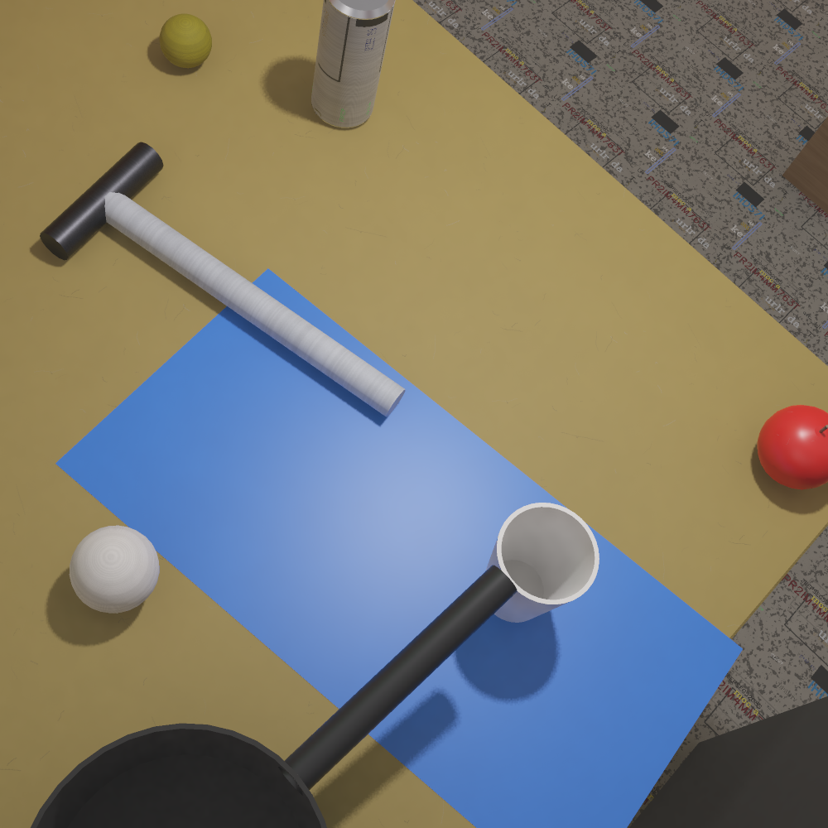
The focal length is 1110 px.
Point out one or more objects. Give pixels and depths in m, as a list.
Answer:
- cup (544, 559): 0.783 m

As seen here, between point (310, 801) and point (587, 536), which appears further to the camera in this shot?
point (587, 536)

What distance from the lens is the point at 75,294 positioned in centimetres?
83.3

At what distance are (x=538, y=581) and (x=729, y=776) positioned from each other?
0.687 m

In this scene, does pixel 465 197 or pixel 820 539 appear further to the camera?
pixel 820 539

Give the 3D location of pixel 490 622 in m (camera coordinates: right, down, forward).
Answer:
(0.054, 0.147, 0.782)

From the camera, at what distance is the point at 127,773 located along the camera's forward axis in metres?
0.699

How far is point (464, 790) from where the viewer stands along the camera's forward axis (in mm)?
732

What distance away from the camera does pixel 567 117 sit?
204.1 cm

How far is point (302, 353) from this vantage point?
826 millimetres

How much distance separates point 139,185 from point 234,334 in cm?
14.2

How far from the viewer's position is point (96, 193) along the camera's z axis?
33.11 inches

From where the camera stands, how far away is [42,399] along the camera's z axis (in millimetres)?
795

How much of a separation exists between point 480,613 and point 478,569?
0.137 meters

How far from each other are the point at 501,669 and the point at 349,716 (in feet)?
0.534

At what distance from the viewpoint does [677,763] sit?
1585 millimetres

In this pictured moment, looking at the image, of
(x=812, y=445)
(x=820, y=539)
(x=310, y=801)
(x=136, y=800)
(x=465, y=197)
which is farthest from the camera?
(x=820, y=539)

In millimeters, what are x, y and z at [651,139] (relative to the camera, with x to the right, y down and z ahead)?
(438, -507, 2053)
